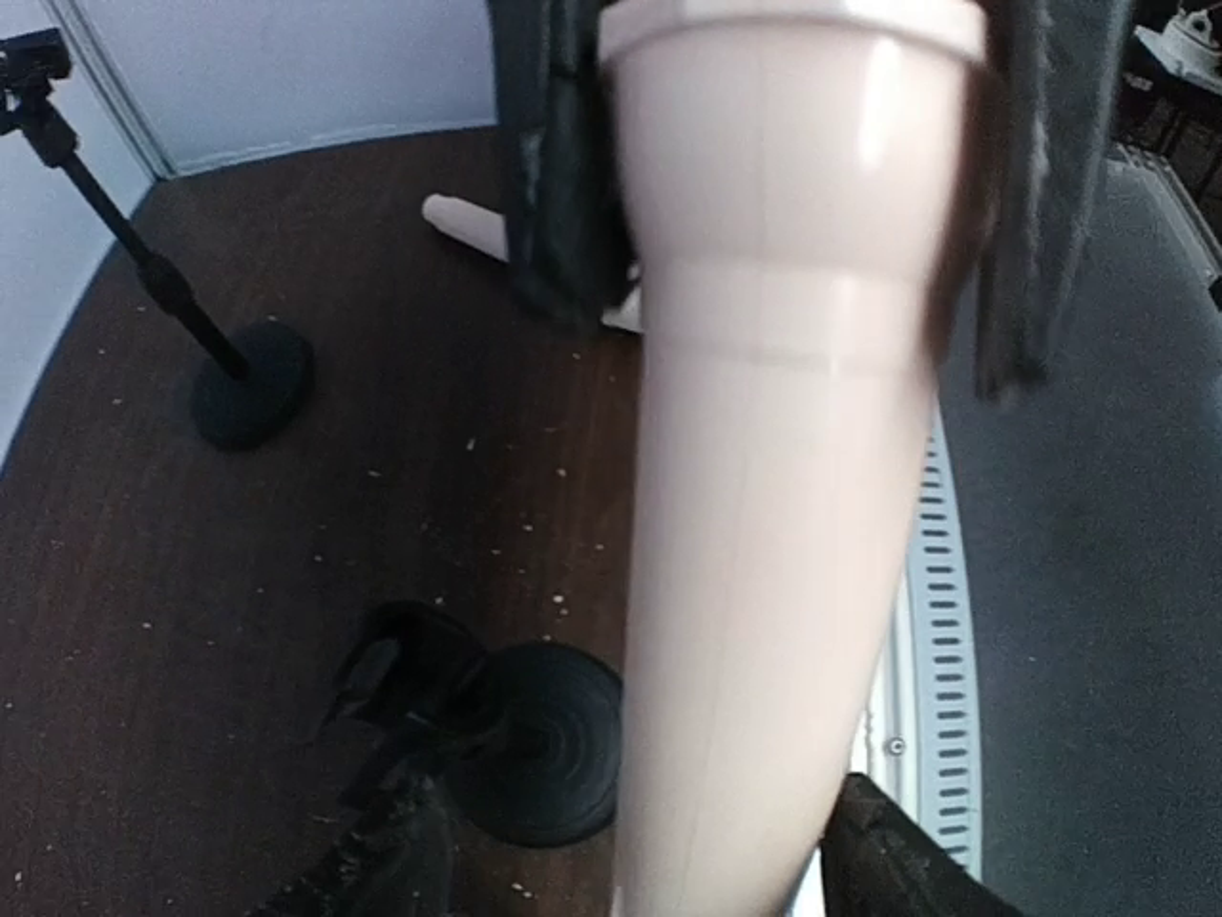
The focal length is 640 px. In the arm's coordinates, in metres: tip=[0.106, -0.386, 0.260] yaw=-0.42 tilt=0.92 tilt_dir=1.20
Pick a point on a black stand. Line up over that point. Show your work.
Black stand: pixel (256, 381)
Spot straight below the gripper: (634, 811)
Offset right in the picture ≈ -0.297 m
Offset up in the picture ≈ 0.265 m
Picture right, in the arm's axes = (cos(yaw), sin(yaw)) = (cos(-0.42), sin(-0.42)) = (0.913, -0.408)
Picture up, in the arm's axes = (-sin(yaw), cos(yaw)) = (0.408, 0.913)
Move = offset right × picture right + offset up × picture up = -0.297 × (0.913, -0.408) + 0.265 × (0.408, 0.913) = (-0.163, 0.363) m
Target = tip + move = (0.106, -0.386) + (-0.163, 0.363) = (-0.057, -0.023) m
Length of the move = √((-0.163)² + 0.363²) = 0.398 m
Lined up before moving (within 0.02 m)? 0.398 ≥ 0.02, so no
